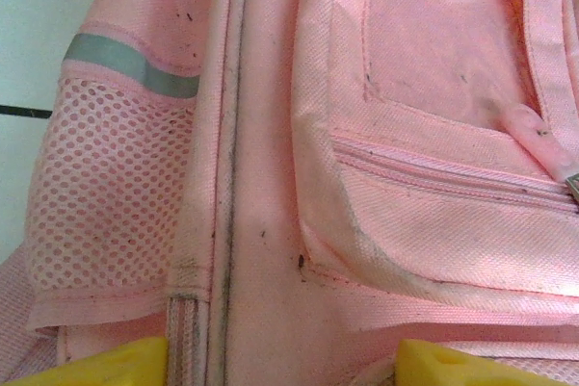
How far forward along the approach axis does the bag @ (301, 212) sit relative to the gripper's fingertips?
approx. 25mm
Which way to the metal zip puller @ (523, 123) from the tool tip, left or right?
right
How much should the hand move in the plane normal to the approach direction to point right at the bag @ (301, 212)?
5mm right, 28mm up
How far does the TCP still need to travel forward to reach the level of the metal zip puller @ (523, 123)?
approx. 78mm
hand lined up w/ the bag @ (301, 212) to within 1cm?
no
